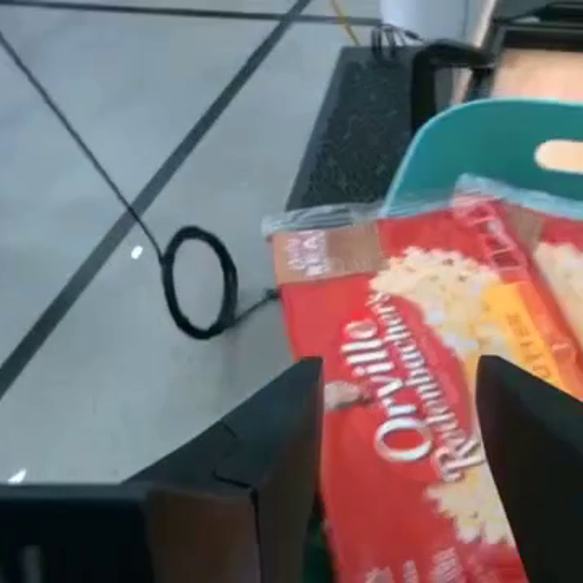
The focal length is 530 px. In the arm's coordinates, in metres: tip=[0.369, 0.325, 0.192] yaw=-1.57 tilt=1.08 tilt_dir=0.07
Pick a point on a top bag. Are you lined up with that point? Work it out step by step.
Top bag: at (465, 342)
Spot straight below the gripper: (419, 512)
Gap right in the image ≈ 0.022 m
Gap up in the image ≈ 0.057 m
Image right, in the arm's axes = (cos(yaw), sin(yaw)) = (cos(-1.57), sin(-1.57)) = (0.001, -1.000)
Image up, in the arm's axes = (-sin(yaw), cos(yaw)) = (1.000, 0.001)
Move = gap right * image right + gap up * image up = 0.022 * (0.001, -1.000) + 0.057 * (1.000, 0.001) = (0.057, -0.022) m
Goal = tip + move = (0.369, 0.325) + (0.057, -0.022) = (0.426, 0.303) m
Distance to move = sqrt(0.057^2 + (-0.022)^2) = 0.061 m
Lined up (within 0.02 m)? 0.061 >= 0.02, so no
